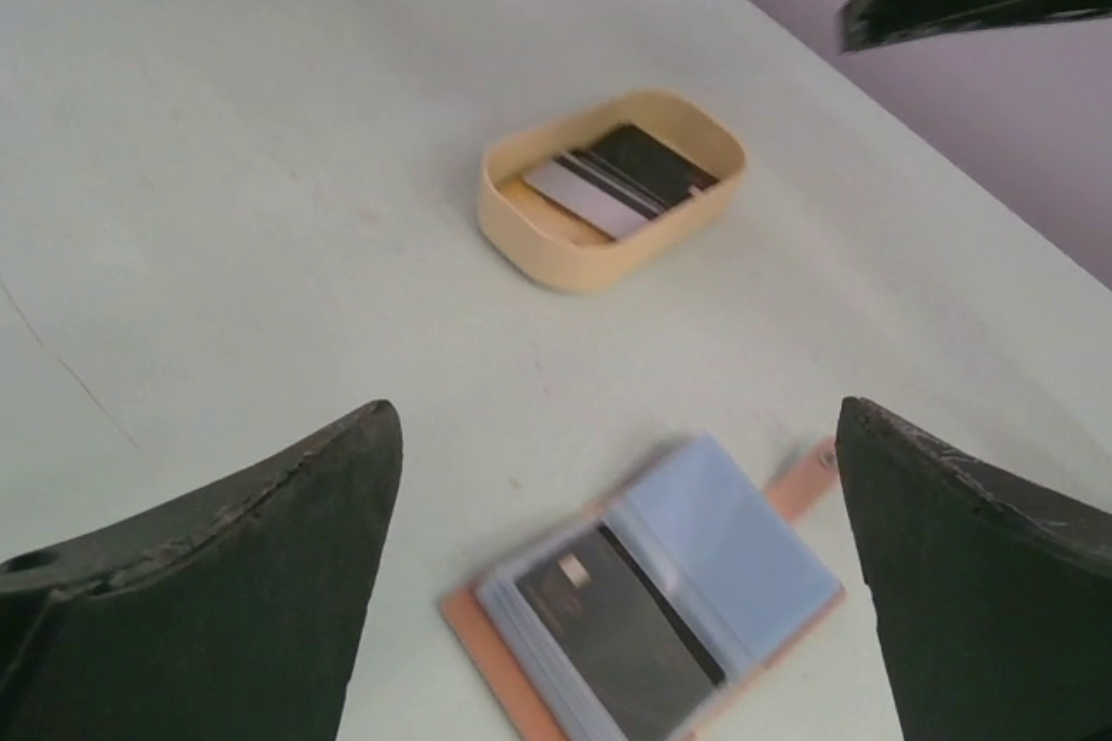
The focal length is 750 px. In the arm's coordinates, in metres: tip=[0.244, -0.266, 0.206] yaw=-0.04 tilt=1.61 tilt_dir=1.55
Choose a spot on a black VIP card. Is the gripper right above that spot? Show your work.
Black VIP card: pixel (641, 658)
Spot straight below the gripper: (483, 699)
Offset right in the picture ≈ 0.059 m
Offset up in the picture ≈ 0.016 m
Picture right, in the arm's axes = (cos(yaw), sin(yaw)) = (cos(-0.04), sin(-0.04)) = (0.999, -0.040)
Picture up, in the arm's axes = (-sin(yaw), cos(yaw)) = (0.040, 0.999)
Move = offset right × picture right + offset up × picture up = 0.059 × (0.999, -0.040) + 0.016 × (0.040, 0.999) = (0.060, 0.014) m
Target = tip + move = (0.244, -0.266) + (0.060, 0.014) = (0.304, -0.252) m
Length of the move = √(0.060² + 0.014²) = 0.062 m
Lined up (within 0.02 m)? 0.062 ≥ 0.02, so no
